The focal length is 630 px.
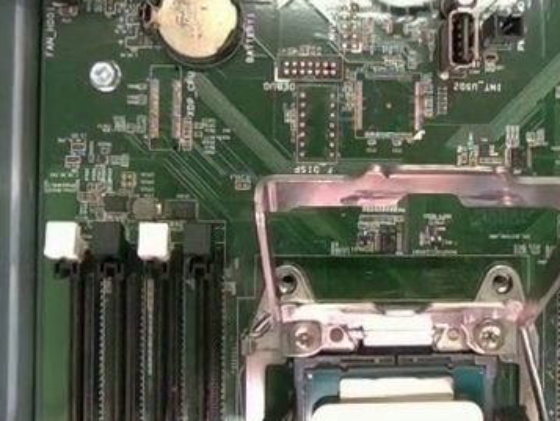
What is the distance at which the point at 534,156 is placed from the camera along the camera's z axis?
0.513 feet

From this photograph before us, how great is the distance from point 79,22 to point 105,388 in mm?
92

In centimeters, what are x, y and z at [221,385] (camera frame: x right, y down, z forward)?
(-1.4, 4.4, 16.3)

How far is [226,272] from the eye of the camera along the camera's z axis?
0.163 metres

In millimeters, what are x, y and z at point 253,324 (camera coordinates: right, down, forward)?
(-6, 29, 162)

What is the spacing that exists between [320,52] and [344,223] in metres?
0.045

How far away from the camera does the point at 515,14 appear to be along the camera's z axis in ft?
0.505

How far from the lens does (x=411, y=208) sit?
15.9cm

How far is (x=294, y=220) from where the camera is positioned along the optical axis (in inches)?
6.34

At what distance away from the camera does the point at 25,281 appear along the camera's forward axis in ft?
0.534

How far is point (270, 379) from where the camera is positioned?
0.163 m

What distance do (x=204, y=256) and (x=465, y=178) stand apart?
6.8 centimetres

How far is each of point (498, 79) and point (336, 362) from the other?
0.274 ft

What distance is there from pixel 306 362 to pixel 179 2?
0.094 metres

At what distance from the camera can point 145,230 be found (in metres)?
0.147

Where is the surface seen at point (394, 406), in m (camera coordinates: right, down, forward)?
(0.028, 0.047, 0.151)

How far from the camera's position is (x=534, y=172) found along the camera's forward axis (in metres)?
0.157

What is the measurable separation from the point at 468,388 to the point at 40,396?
10.6cm
